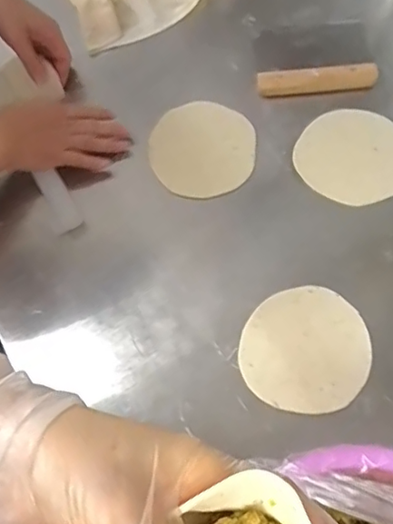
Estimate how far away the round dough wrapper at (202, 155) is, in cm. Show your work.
Opposite edges: (148, 148), (256, 148)
Physical size ≈ 13.3 cm
Size in the image = 256 - 148 = 108 px
Focal length ≈ 560 px
Distance from the camera = focal length × physical size / size in the image = 560 × 13.3 / 108 = 69.0 cm
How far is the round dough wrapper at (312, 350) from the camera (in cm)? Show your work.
Opposite edges: (237, 349), (372, 349)
Physical size ≈ 14.4 cm
Size in the image = 372 - 237 = 135 px
Distance from the camera = focal length × physical size / size in the image = 560 × 14.4 / 135 = 59.7 cm
